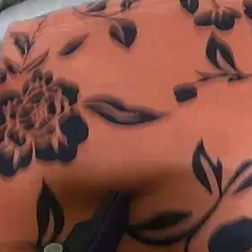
From the viewpoint of this photo, the surface at column 173, row 65 is 14 centimetres away.
The camera sees the surface at column 36, row 63 at a depth of 18 centimetres.
The camera sees the surface at column 108, row 32 at a depth of 17 centimetres.
The distance from the camera to the surface at column 155, row 230 comes out to 10 centimetres.
